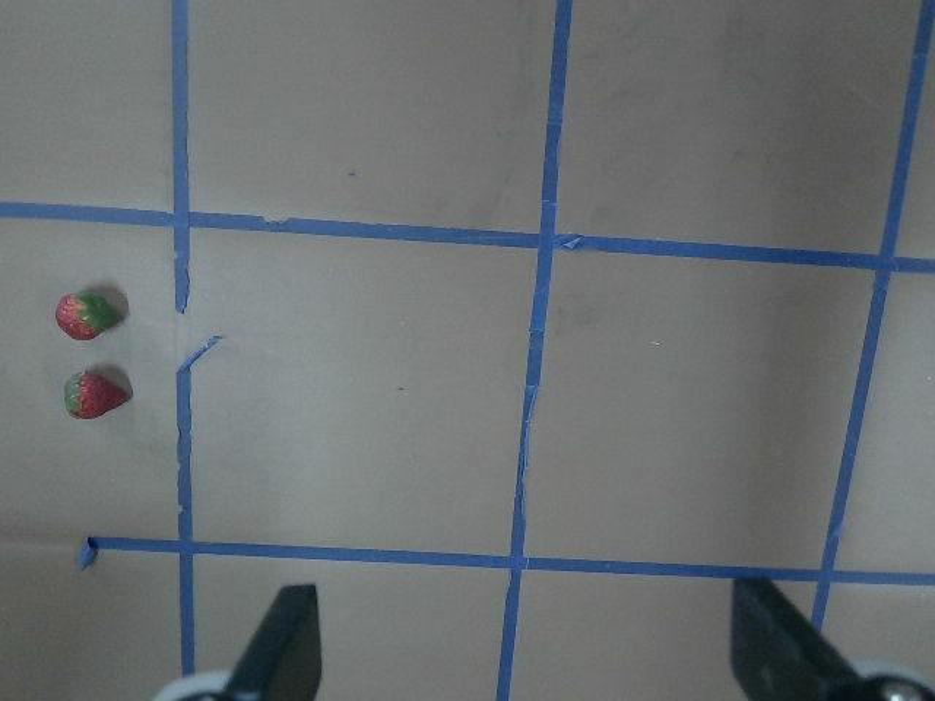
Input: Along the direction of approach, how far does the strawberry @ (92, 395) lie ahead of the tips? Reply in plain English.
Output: The approach depth from the fingertips to the strawberry @ (92, 395) is about 11.1 in.
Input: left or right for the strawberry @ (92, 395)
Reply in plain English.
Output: The strawberry @ (92, 395) is positioned to the gripper's left.
